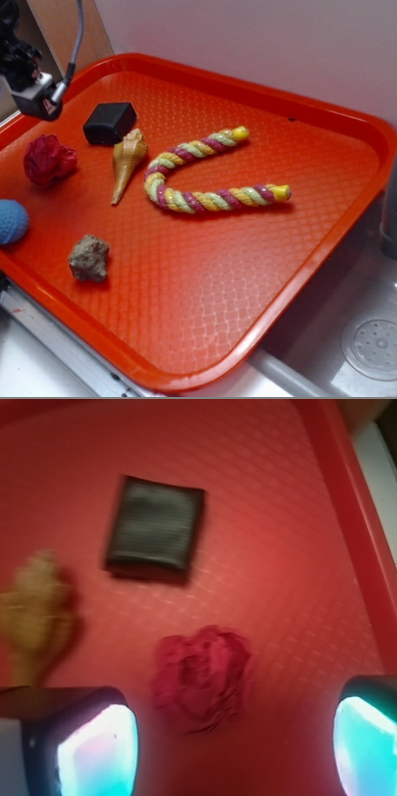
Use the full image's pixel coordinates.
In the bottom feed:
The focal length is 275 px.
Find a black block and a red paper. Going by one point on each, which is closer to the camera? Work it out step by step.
Black block: at (156, 525), depth ≈ 13.0 cm
Red paper: at (201, 677), depth ≈ 10.9 cm
Depths: 10.9 < 13.0
Closer to the camera: red paper
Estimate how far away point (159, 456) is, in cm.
15.7
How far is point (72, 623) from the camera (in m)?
0.127
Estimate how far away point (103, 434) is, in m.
0.154
